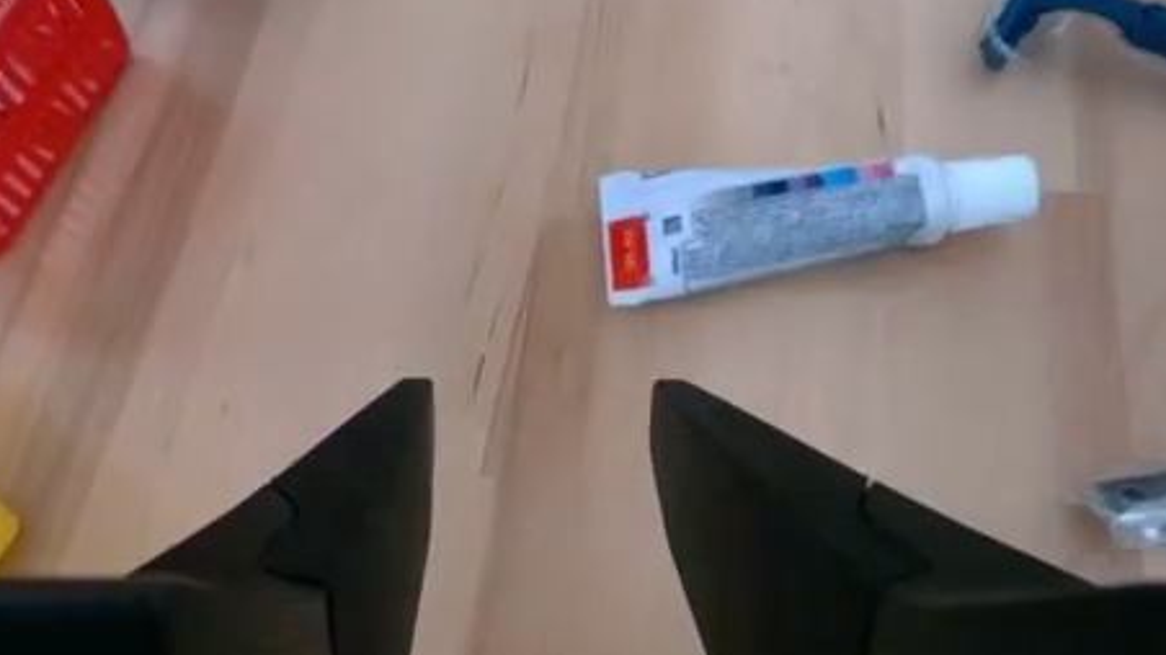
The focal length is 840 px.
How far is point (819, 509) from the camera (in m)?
0.069
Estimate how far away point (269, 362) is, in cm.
23.5
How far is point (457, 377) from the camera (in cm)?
22.2
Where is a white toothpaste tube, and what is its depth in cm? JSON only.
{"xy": [708, 230], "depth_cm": 21.0}
